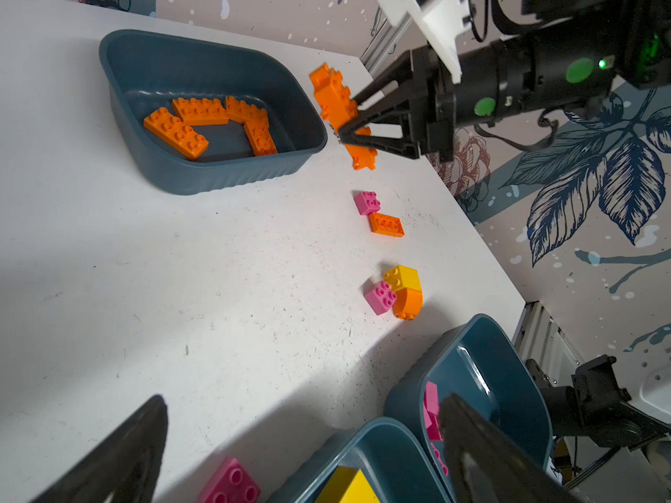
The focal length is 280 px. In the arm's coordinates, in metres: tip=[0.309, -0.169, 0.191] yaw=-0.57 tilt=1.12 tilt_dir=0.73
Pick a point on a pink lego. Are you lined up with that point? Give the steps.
Pink lego: at (230, 486)
Spot straight below the gripper: (189, 431)
Error right in the image ≈ 0.033 m
Error up in the image ≈ -0.032 m
Image right, in the arm's axes = (cos(yaw), sin(yaw)) = (cos(-0.57), sin(-0.57)) = (0.842, -0.540)
Image up, in the arm's axes = (-sin(yaw), cos(yaw)) = (0.540, 0.842)
Move = error right × image right + error up × image up = 0.033 × (0.842, -0.540) + (-0.032) × (0.540, 0.842) = (0.011, -0.045) m
Target = tip + move = (0.309, -0.169) + (0.011, -0.045) = (0.320, -0.214) m
Distance to move = √(0.011² + (-0.045)²) = 0.046 m
Lined up (within 0.02 m)? 0.046 ≥ 0.02, so no
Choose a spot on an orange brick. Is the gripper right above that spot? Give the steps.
Orange brick: at (160, 123)
Spot straight below the gripper: (189, 431)
Error right in the image ≈ -0.093 m
Error up in the image ≈ 0.275 m
Image right, in the arm's axes = (cos(yaw), sin(yaw)) = (cos(-0.57), sin(-0.57)) = (0.842, -0.540)
Image up, in the arm's axes = (-sin(yaw), cos(yaw)) = (0.540, 0.842)
Move = error right × image right + error up × image up = -0.093 × (0.842, -0.540) + 0.275 × (0.540, 0.842) = (0.070, 0.282) m
Target = tip + move = (0.309, -0.169) + (0.070, 0.282) = (0.379, 0.113) m
Distance to move = √(0.070² + 0.282²) = 0.291 m
Lined up (within 0.02 m)? 0.291 ≥ 0.02, so no
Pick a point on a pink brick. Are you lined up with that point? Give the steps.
Pink brick: at (368, 203)
Spot straight below the gripper: (189, 431)
Error right in the image ≈ 0.207 m
Error up in the image ≈ 0.290 m
Image right, in the arm's axes = (cos(yaw), sin(yaw)) = (cos(-0.57), sin(-0.57)) = (0.842, -0.540)
Image up, in the arm's axes = (-sin(yaw), cos(yaw)) = (0.540, 0.842)
Move = error right × image right + error up × image up = 0.207 × (0.842, -0.540) + 0.290 × (0.540, 0.842) = (0.331, 0.132) m
Target = tip + move = (0.309, -0.169) + (0.331, 0.132) = (0.640, -0.037) m
Distance to move = √(0.331² + 0.132²) = 0.356 m
Lined up (within 0.02 m)? 0.356 ≥ 0.02, so no
